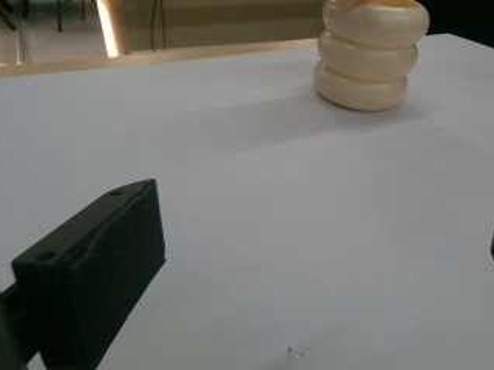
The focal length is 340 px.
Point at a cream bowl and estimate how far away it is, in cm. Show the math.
Pixel: (355, 94)
Edges: (314, 81), (403, 98)
Size in pixels = sqrt((403 - 314)**2 + (98 - 81)**2) = 91 px
Real size ~ 9.6 cm
Depth = focal length * real size / size in pixels = 340 * 9.6 / 91 = 35.9 cm
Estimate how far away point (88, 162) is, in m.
0.252
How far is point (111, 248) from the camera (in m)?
0.069
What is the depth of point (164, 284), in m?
0.177
